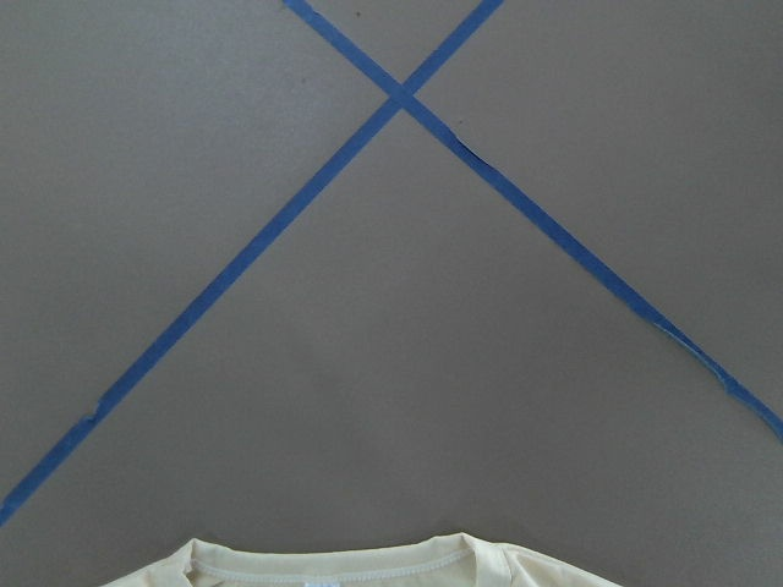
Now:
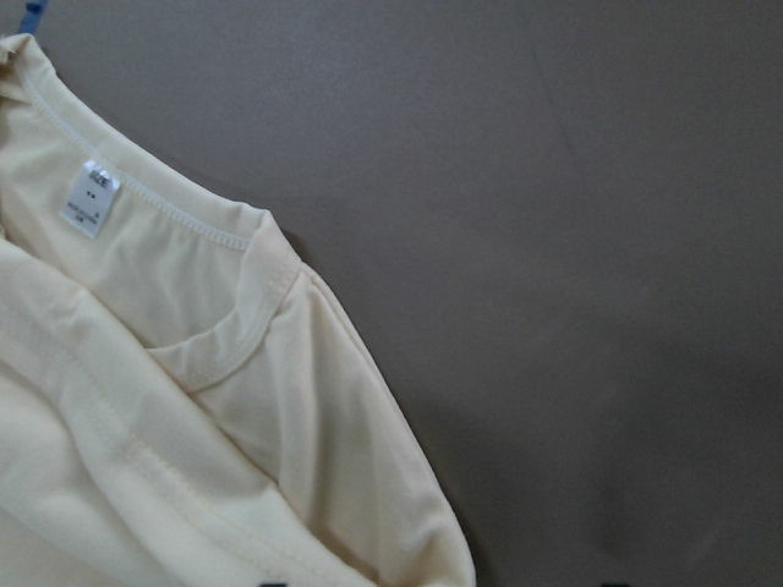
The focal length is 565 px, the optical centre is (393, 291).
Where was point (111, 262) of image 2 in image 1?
out of view
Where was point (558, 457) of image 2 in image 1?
out of view
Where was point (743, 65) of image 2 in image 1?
out of view
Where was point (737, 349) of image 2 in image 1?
out of view
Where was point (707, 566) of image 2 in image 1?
out of view
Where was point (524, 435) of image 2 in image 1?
out of view
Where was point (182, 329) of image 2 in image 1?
out of view
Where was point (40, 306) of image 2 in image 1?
out of view
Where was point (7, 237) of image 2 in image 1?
out of view
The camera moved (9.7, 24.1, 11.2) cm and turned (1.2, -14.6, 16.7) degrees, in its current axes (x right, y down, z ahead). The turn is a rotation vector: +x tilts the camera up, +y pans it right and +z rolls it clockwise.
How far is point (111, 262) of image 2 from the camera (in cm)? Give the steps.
Match in image 1: out of view, so can't triangulate
Estimated depth ~ 21.9 cm
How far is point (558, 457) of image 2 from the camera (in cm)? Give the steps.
Match in image 1: out of view, so can't triangulate
Estimated depth ~ 16.4 cm
